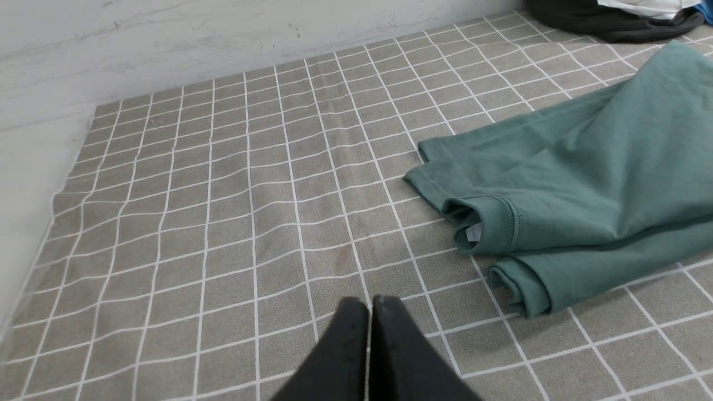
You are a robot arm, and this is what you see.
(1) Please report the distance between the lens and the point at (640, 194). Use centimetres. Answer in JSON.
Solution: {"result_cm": 39.4}
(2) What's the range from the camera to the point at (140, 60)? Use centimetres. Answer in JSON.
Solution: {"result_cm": 76.8}
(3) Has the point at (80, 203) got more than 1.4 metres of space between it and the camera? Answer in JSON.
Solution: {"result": false}
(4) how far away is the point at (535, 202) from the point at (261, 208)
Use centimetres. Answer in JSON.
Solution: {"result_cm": 27.4}
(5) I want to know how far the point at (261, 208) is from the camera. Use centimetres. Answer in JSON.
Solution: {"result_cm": 52.4}
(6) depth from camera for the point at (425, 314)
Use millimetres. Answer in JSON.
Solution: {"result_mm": 396}
